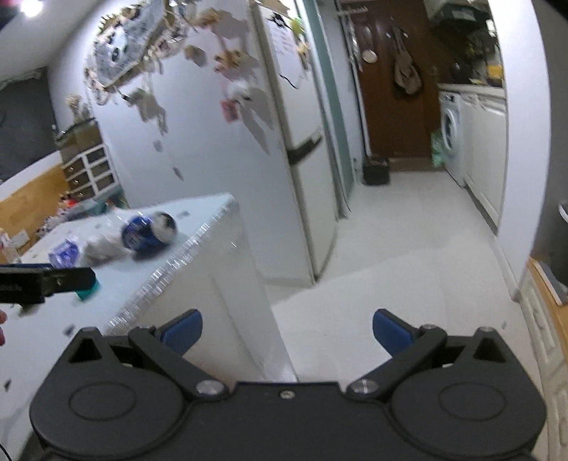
The estimated depth of the tall fridge at <301, 148> from the camera is 1106mm.
The surface at <104, 86> has a depth from the camera of 1003mm.
Of the two, the surface at <459, 253> and the can at <148, 231>, the farther is the surface at <459, 253>.
Out of the surface at <90, 310> and the surface at <295, 325>, closest to the camera is the surface at <90, 310>.
Comparing the surface at <325, 170> with the surface at <74, 312>, the object at greater depth is the surface at <325, 170>.
The z-distance from the camera to the surface at <448, 186> is 2023mm.
